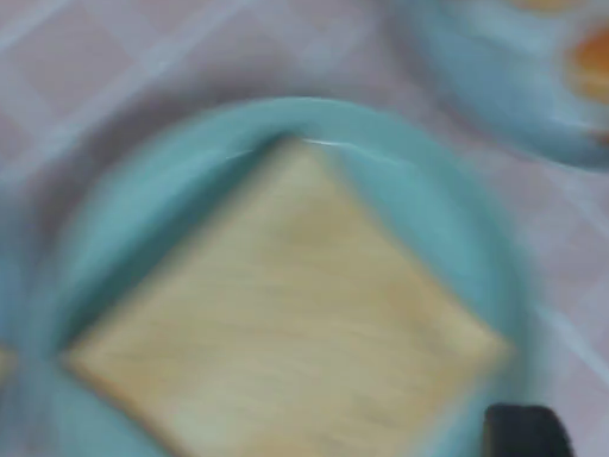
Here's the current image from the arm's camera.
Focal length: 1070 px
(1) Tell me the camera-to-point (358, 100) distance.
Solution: approx. 42.6 cm
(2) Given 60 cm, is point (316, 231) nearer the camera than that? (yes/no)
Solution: yes
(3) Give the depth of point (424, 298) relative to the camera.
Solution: approx. 39.6 cm
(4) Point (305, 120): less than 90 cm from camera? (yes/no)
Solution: yes
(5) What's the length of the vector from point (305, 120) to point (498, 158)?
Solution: approx. 8.9 cm
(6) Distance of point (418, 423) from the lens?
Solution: approx. 38.8 cm
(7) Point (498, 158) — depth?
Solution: approx. 44.0 cm
